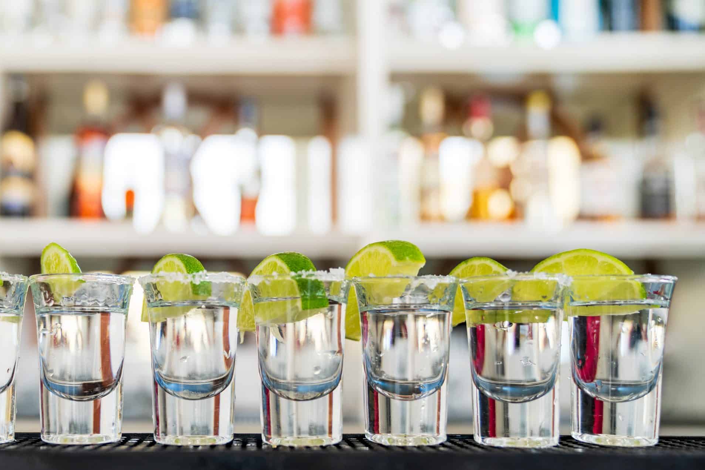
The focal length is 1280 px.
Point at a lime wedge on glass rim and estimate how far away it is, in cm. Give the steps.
Pixel: (597, 284)
Edge pixels: (546, 258), (647, 306)
Apparent size = √((647 - 546)² + (306 - 258)²) = 112 px
Real size ≈ 4.7 cm
Distance = focal length × real size / apparent size = 1280 × 4.7 / 112 = 53.7 cm
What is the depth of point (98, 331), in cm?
53.6
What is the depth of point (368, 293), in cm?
53.3
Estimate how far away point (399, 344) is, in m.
0.529
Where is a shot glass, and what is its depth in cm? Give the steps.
Pixel: (301, 356)
Edge pixels: (299, 274), (303, 445)
Apparent size = √((303 - 299)² + (445 - 274)²) = 171 px
Real size ≈ 7.1 cm
Distance = focal length × real size / apparent size = 1280 × 7.1 / 171 = 53.1 cm
